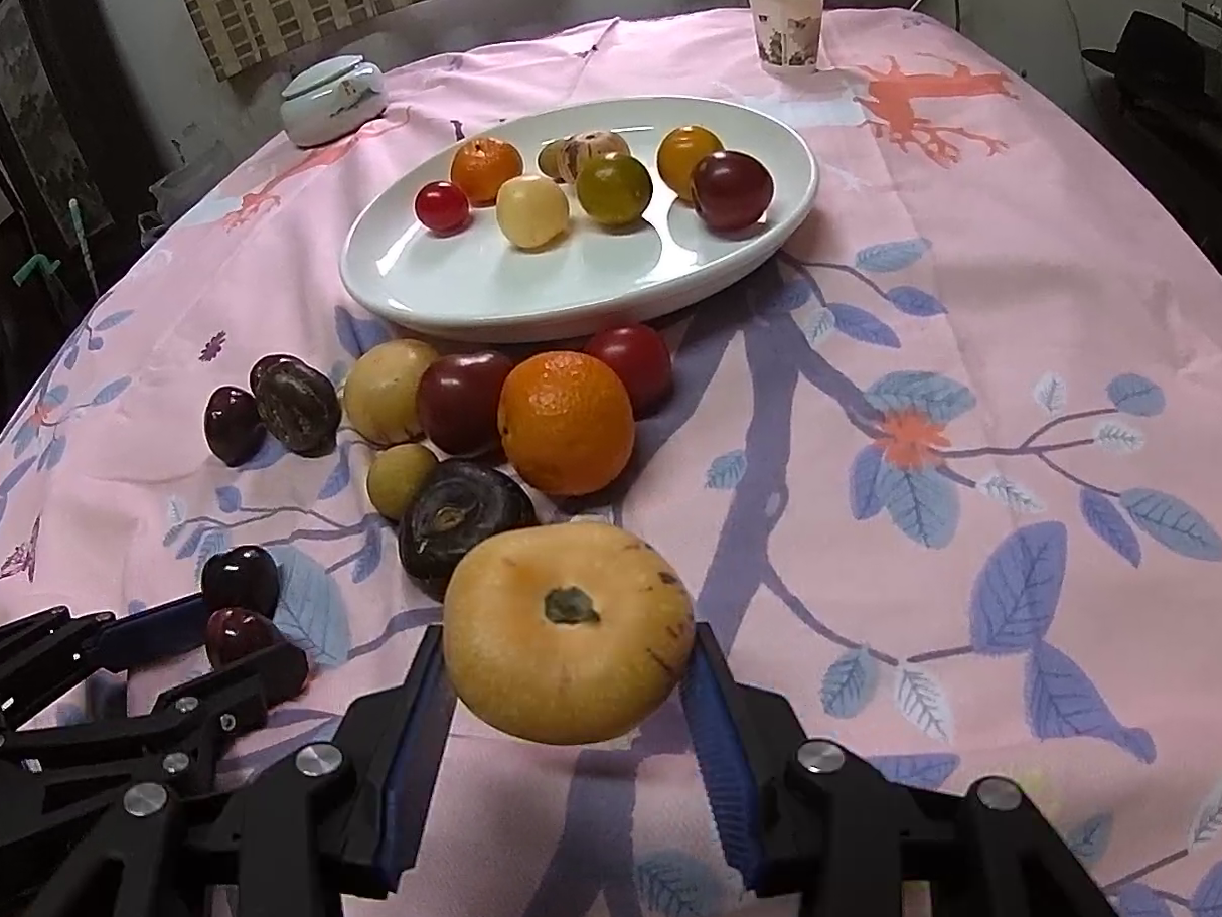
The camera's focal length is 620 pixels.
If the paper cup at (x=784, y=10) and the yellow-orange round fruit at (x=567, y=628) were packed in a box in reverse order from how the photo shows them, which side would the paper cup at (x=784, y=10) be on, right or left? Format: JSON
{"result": "left"}
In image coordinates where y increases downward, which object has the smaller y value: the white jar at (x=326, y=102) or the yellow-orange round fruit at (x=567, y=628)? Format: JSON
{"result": "the white jar"}
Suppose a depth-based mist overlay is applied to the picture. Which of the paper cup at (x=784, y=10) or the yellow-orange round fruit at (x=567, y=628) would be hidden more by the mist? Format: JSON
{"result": "the paper cup"}
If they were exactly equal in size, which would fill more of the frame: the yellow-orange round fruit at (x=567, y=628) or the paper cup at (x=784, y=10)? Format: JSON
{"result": "the yellow-orange round fruit"}
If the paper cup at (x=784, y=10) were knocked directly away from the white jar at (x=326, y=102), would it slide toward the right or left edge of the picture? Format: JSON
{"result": "right"}
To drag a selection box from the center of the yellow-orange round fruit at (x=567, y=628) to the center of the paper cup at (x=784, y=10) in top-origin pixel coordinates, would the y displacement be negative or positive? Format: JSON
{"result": "negative"}
